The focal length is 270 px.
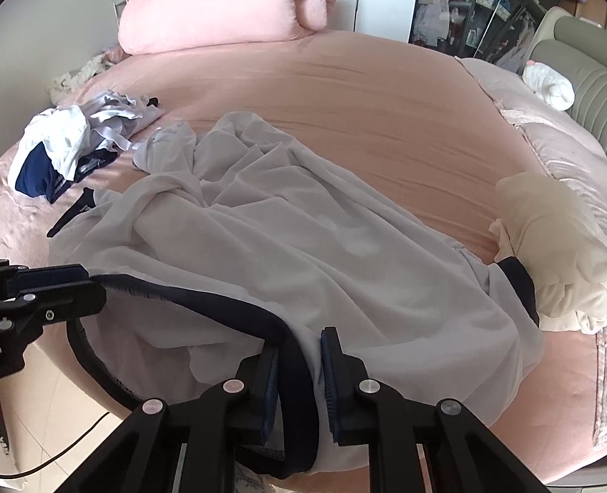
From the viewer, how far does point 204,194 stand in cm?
22.2

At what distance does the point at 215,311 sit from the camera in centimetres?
11.3

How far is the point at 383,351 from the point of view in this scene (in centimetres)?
12.4

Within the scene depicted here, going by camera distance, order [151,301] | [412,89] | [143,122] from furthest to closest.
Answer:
[412,89]
[143,122]
[151,301]

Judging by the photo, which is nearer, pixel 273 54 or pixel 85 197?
pixel 85 197

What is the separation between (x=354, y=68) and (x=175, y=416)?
0.664 meters

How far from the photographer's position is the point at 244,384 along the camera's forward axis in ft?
0.237

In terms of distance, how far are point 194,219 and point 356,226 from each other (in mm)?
120

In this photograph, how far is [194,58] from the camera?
61.5 cm

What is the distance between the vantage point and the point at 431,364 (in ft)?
0.351

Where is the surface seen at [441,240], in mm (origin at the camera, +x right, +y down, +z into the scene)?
(101, -5, 179)

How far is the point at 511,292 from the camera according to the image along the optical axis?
139mm

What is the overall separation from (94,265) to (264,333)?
151 mm

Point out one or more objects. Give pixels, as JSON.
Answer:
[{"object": "rolled cream garment", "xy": [561, 263]}]

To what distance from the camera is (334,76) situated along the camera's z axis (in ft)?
1.514

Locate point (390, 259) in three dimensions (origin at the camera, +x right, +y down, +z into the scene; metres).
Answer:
(0.060, 0.008, 0.177)

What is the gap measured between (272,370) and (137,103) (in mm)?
393

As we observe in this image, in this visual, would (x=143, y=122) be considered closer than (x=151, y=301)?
No
